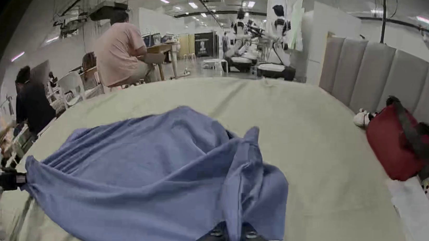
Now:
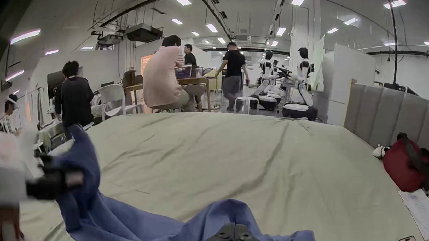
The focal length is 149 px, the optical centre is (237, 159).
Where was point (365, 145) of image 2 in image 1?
[343, 108]
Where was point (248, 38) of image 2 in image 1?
[221, 0]
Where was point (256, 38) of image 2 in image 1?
[232, 0]
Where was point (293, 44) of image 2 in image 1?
[270, 3]
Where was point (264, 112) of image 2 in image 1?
[236, 74]
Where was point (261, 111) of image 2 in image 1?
[232, 73]
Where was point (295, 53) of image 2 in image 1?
[270, 12]
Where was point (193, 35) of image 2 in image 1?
[163, 3]
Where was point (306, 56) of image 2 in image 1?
[281, 14]
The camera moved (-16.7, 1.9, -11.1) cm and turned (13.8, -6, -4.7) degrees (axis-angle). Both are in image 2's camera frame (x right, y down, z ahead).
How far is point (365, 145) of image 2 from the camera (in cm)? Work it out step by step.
In image 1: (343, 108)
Lens distortion: too large to triangulate
Estimated depth ≈ 62.1 cm
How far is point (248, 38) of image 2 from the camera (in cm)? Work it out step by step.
In image 1: (221, 0)
Lens distortion: too large to triangulate
Estimated depth ≈ 597.0 cm
